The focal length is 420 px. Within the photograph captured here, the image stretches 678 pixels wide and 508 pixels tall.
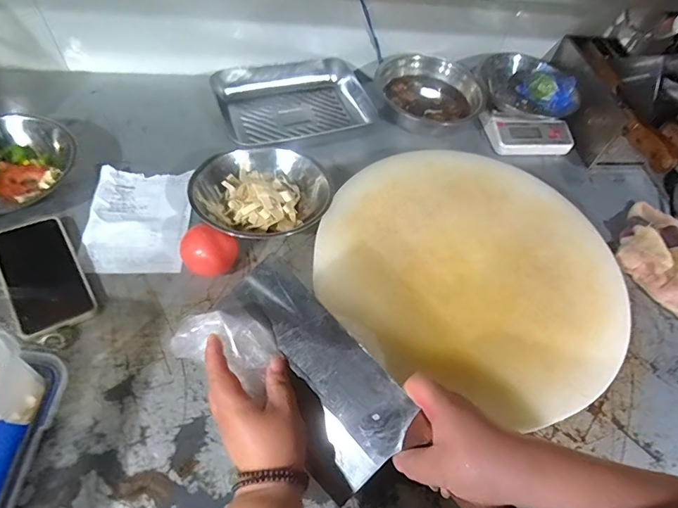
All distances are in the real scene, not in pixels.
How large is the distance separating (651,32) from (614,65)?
0.265 feet

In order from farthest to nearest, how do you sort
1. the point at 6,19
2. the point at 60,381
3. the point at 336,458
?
the point at 6,19, the point at 60,381, the point at 336,458

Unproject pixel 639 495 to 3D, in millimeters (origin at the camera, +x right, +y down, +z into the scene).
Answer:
(194, 156, 255)

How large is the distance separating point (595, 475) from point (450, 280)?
29.1 centimetres

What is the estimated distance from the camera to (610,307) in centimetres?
51.4

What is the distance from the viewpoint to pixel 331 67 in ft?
2.614

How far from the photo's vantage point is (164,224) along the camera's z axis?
1.961 feet

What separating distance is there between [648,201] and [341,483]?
70.9 cm

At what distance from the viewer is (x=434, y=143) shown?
0.761 meters

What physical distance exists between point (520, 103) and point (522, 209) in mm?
302

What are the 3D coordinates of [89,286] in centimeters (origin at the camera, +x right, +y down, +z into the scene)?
(-31.1, 4.0, 54.2)

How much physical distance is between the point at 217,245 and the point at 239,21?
44.9cm

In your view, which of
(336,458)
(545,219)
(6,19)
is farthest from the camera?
(6,19)

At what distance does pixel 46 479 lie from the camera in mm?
424

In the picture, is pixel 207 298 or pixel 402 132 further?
pixel 402 132

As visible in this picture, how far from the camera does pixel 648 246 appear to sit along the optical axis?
1.995ft

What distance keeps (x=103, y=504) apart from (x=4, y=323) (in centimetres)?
24.5

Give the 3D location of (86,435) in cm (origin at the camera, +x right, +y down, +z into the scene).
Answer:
(-26.0, 18.8, 44.9)

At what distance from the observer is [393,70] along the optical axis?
2.454 ft

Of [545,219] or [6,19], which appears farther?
[6,19]

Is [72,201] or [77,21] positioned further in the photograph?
[77,21]

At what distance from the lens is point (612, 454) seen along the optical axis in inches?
18.37

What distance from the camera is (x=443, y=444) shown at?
0.992 feet
